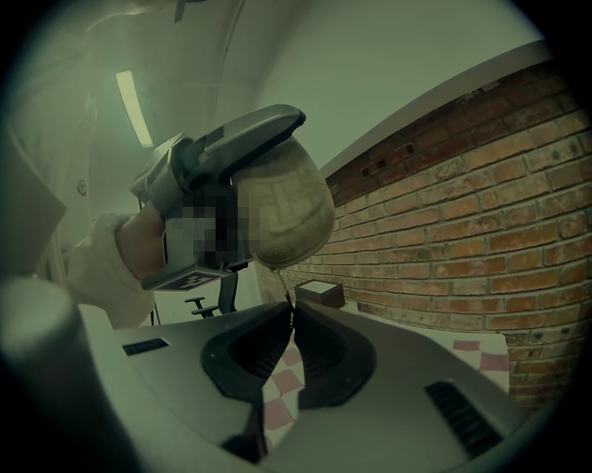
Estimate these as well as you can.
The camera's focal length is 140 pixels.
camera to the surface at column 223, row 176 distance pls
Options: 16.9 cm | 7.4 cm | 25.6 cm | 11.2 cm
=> 11.2 cm
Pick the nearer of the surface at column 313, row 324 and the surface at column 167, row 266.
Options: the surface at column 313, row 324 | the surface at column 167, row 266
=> the surface at column 313, row 324
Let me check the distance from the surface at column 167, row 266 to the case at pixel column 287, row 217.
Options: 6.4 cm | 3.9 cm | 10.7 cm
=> 10.7 cm
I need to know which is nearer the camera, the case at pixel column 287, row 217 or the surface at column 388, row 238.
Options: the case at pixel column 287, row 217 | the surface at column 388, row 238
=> the case at pixel column 287, row 217
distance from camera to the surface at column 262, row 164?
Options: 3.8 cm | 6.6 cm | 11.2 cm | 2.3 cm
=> 11.2 cm
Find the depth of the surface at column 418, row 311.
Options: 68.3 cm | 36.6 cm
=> 36.6 cm
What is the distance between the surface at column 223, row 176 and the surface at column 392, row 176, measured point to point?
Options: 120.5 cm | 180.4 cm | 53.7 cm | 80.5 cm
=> 53.7 cm
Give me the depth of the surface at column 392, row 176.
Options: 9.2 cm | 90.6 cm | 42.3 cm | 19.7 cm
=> 42.3 cm
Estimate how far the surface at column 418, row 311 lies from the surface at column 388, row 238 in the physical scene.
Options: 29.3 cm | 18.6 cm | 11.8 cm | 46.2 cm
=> 29.3 cm
